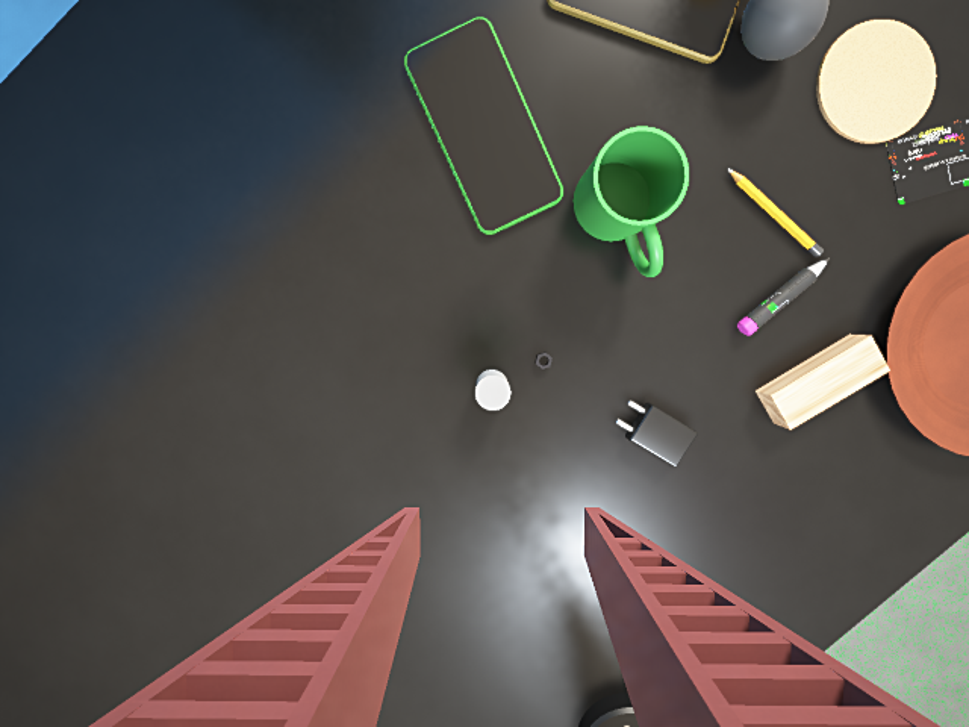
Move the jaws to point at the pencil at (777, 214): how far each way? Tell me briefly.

Adjust 23.3cm to the right and 15.4cm up.

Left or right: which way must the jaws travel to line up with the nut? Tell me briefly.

Right, judging by the image.

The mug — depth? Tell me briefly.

That's 41.1cm.

